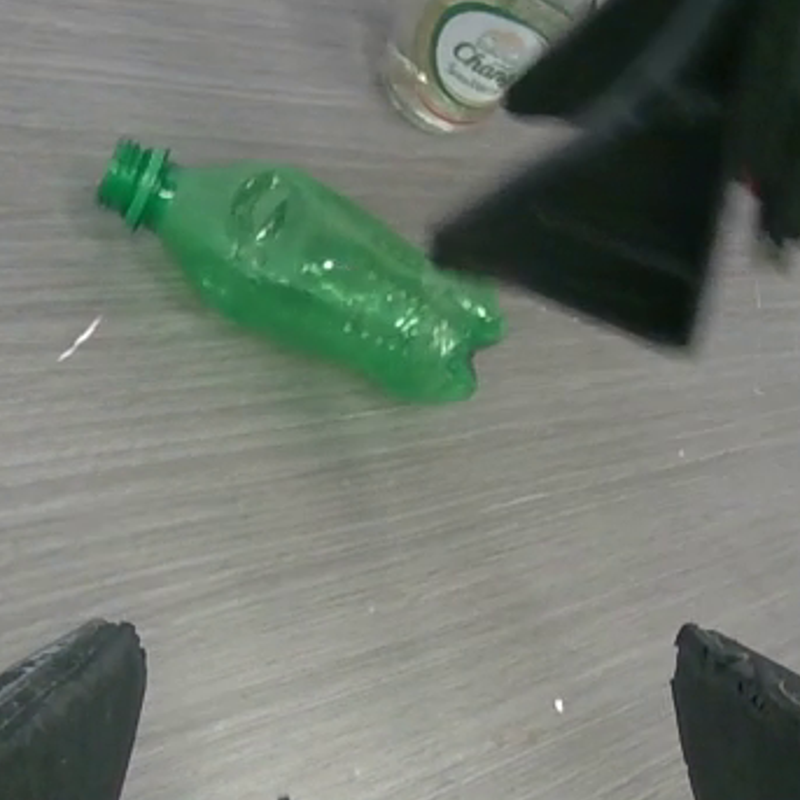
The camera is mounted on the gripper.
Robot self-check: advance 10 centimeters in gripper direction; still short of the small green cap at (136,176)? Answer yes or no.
Yes.
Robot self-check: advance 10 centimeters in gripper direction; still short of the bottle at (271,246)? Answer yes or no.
Yes.
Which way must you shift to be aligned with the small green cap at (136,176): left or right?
Left, that's it.
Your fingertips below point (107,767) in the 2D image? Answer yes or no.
No.
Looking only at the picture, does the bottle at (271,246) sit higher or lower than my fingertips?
In the picture, the bottle at (271,246) appears higher than the fingertips.
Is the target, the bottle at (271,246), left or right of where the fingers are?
Left.
